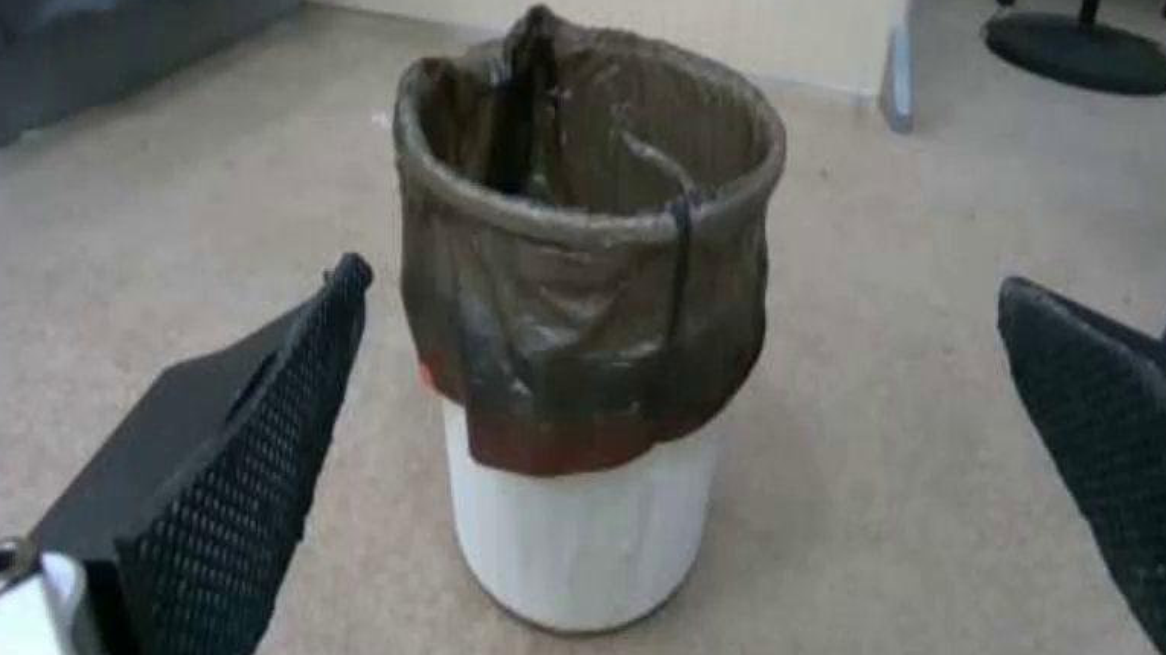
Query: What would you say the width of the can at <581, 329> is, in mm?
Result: 237 millimeters
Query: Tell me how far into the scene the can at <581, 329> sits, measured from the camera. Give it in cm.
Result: 40.4 centimeters
